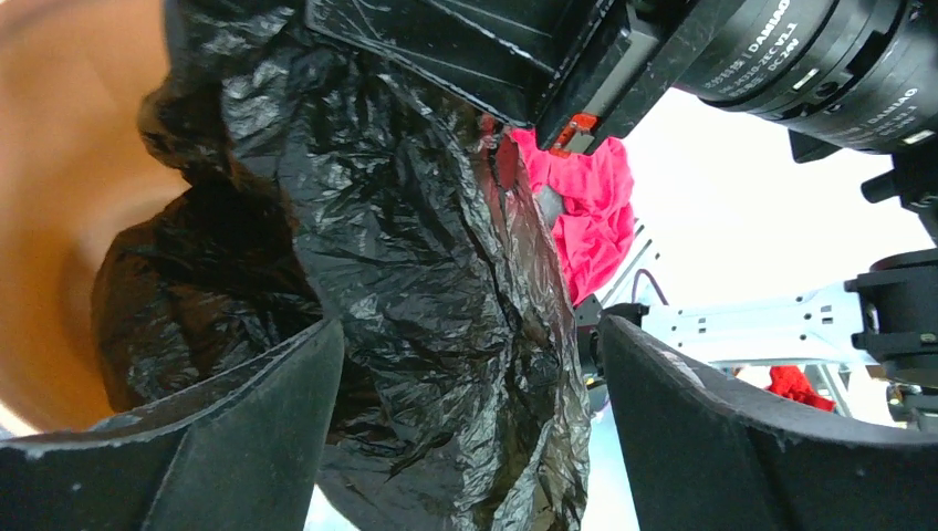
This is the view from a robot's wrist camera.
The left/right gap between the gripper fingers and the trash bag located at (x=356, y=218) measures 3.8 cm to the left.
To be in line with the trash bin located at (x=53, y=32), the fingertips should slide 17.2 cm to the left.
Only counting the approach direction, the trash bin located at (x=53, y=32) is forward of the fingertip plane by 12.0 cm.
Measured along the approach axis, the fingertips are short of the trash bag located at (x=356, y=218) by 3.5 cm.
